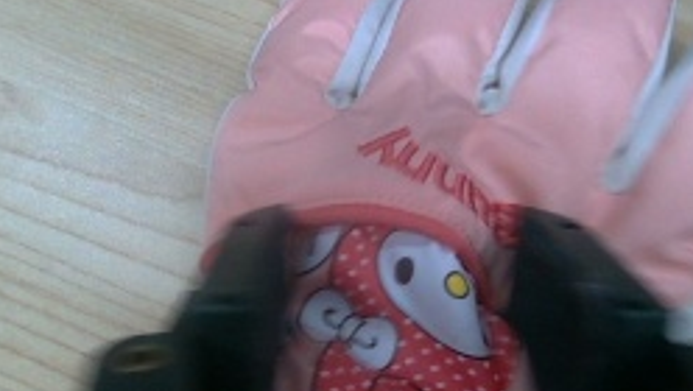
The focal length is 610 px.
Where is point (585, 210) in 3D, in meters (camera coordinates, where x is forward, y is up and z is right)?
(0.111, -0.003, 0.044)

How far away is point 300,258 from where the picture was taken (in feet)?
0.33

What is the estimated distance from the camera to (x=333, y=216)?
0.10 m

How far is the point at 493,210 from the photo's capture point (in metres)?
0.11

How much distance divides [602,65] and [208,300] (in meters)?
0.09

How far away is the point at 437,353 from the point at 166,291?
0.06 m

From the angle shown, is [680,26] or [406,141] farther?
[680,26]

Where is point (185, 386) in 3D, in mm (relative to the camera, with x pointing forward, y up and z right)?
(63, -20, -17)

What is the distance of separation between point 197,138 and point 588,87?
0.08 m

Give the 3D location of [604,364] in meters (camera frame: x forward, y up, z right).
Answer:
(0.072, -0.020, 0.031)

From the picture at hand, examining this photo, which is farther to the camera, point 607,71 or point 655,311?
point 607,71

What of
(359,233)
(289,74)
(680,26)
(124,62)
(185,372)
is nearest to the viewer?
(185,372)

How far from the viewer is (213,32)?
0.493 ft

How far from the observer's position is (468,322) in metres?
0.09

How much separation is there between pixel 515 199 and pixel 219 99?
72mm

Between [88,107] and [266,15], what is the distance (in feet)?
0.16

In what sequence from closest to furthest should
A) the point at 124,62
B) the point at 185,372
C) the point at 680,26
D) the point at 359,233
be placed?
the point at 185,372
the point at 359,233
the point at 124,62
the point at 680,26

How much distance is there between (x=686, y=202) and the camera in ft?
0.35

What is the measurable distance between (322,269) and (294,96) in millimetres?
37

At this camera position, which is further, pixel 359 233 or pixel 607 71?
pixel 607 71

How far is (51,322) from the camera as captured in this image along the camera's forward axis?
0.12m

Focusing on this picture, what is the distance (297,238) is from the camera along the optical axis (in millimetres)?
101

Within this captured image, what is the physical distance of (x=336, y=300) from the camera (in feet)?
0.31
